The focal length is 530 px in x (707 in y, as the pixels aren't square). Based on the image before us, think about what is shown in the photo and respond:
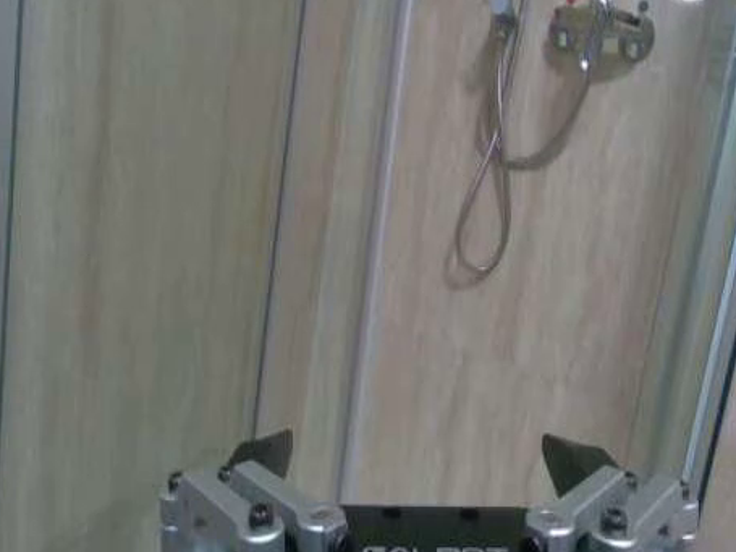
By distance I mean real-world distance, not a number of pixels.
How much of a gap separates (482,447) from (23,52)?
1049 mm

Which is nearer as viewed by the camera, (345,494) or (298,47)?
(298,47)

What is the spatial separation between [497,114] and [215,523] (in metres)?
1.169

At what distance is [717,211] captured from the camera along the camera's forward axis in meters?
0.740

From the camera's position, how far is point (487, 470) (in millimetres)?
1246

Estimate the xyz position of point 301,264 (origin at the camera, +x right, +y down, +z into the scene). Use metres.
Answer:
(-0.163, -0.022, 1.321)

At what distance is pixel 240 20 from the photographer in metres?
1.002

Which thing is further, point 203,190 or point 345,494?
point 345,494

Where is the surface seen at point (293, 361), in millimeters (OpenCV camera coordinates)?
(-188, 164, 1361)

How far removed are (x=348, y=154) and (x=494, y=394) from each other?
0.581 meters

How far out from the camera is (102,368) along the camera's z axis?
0.839 metres

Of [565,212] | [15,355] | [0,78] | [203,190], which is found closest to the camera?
[0,78]

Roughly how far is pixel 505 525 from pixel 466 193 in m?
1.143

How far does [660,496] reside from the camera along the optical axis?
0.138 metres

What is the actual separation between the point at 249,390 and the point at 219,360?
139mm

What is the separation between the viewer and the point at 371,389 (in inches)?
53.57

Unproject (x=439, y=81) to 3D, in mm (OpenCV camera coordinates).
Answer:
(175, -354, 1264)

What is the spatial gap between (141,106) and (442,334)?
0.761m

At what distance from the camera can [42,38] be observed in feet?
2.189

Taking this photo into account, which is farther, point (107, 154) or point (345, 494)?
point (345, 494)

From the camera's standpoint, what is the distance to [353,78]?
1351mm

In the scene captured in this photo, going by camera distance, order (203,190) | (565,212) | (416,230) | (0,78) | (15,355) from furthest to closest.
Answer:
(416,230) → (565,212) → (203,190) → (15,355) → (0,78)

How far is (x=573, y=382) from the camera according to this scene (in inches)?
45.85
